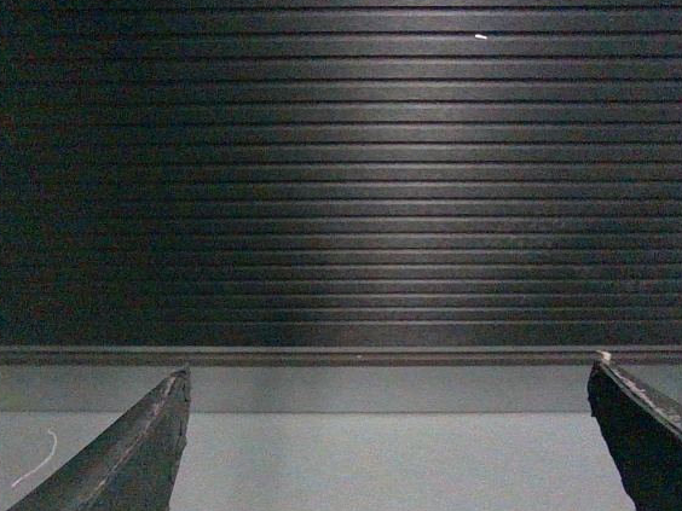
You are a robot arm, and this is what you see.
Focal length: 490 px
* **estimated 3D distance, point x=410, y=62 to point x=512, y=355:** 41.8 centimeters.
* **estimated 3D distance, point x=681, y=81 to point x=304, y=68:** 40.2 centimeters.
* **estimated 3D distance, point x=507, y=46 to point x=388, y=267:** 28.3 centimeters.
